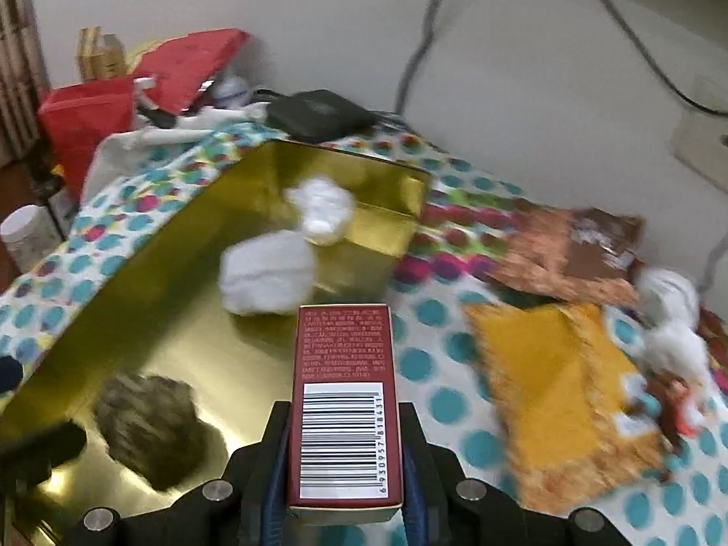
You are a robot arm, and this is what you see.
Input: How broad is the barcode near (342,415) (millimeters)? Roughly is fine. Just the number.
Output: 22
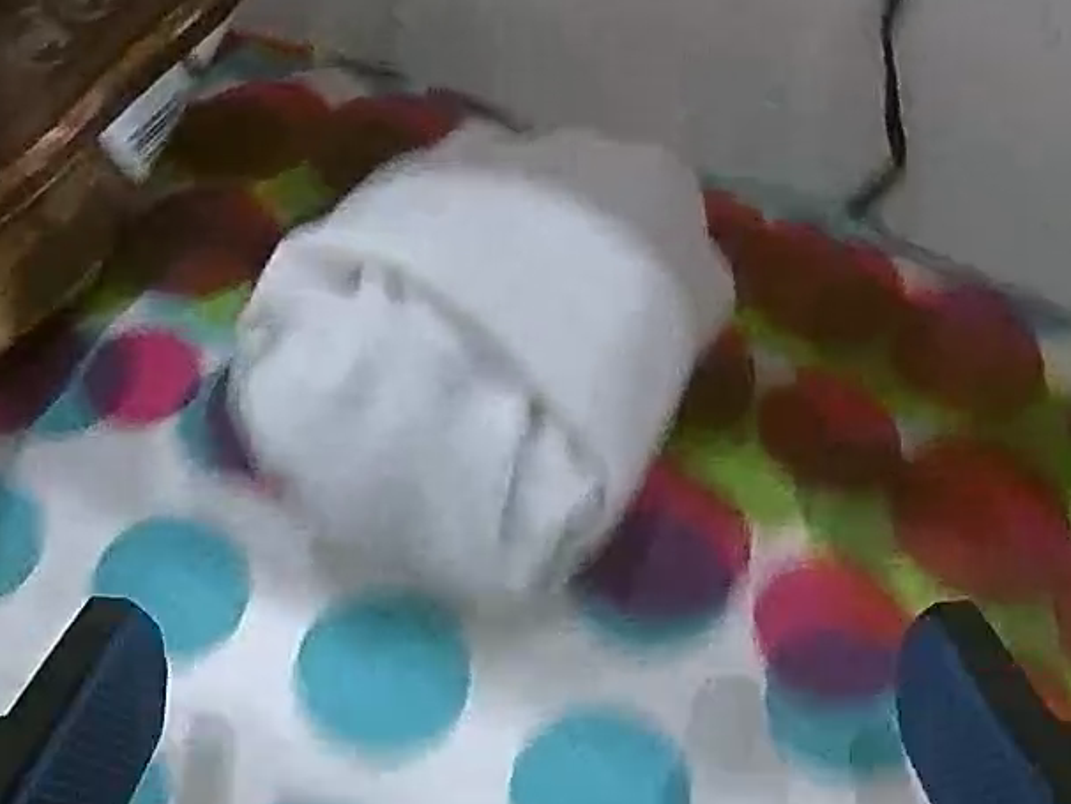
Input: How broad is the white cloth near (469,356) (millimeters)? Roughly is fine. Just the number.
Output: 57
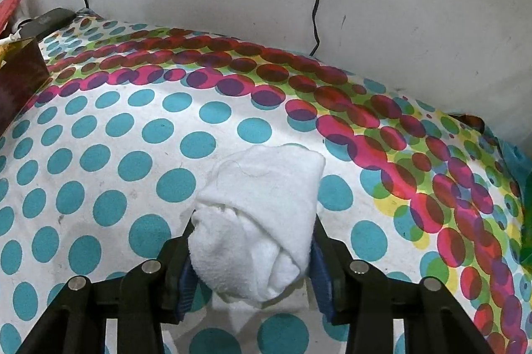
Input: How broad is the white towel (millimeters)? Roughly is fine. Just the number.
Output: 45
